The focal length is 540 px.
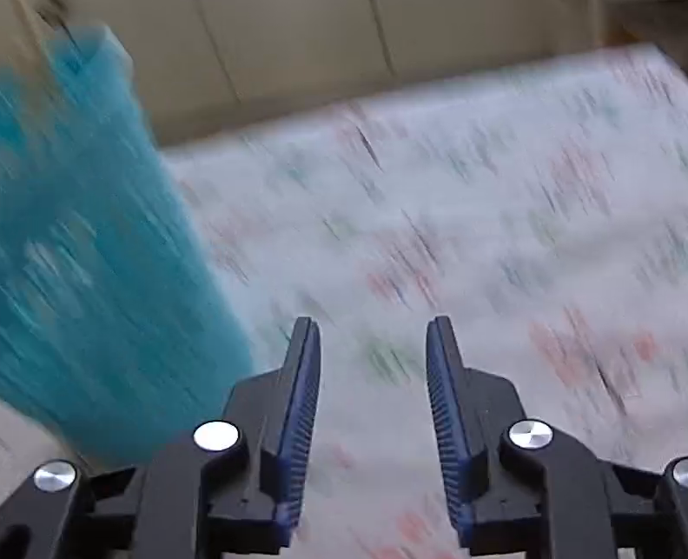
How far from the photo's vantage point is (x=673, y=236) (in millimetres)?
229

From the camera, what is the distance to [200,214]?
13.88 inches

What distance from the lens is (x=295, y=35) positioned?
1048mm

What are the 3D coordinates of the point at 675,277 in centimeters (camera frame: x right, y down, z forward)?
(15.4, 0.3, 21.6)

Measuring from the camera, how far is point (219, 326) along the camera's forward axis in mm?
214

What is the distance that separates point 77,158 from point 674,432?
0.227 meters

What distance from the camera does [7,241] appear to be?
128 millimetres

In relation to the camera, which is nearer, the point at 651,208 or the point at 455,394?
the point at 455,394

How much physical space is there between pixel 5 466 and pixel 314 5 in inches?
39.57

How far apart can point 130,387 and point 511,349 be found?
0.157 metres

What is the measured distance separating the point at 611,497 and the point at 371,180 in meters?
0.274

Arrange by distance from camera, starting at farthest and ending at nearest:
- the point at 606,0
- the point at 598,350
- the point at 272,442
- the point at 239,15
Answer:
1. the point at 239,15
2. the point at 606,0
3. the point at 598,350
4. the point at 272,442

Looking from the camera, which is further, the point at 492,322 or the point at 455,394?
the point at 492,322

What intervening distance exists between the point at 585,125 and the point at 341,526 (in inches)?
10.48

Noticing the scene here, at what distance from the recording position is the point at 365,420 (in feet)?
0.740

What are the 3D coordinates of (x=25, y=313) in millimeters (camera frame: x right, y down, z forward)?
(-98, 13, 144)

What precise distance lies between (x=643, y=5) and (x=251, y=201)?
0.820 m

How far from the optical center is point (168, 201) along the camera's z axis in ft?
0.576

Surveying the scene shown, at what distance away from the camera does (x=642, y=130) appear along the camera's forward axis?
0.281 m

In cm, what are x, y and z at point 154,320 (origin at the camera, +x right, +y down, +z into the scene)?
(-6.6, 1.5, 17.9)

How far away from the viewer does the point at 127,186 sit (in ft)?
0.498

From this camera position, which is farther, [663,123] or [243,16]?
[243,16]

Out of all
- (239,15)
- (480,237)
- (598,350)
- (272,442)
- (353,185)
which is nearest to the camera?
(272,442)
